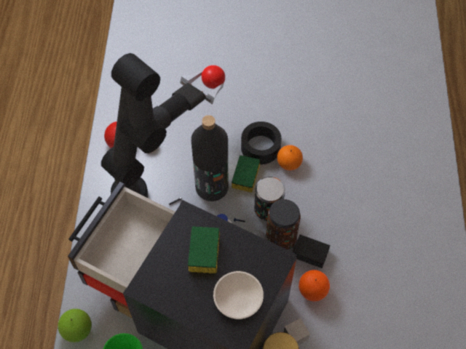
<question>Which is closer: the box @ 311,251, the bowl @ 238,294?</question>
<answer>bowl</answer>
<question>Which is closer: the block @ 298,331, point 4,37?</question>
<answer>block @ 298,331</answer>
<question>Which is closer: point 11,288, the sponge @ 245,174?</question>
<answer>sponge @ 245,174</answer>
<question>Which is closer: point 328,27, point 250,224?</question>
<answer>point 250,224</answer>
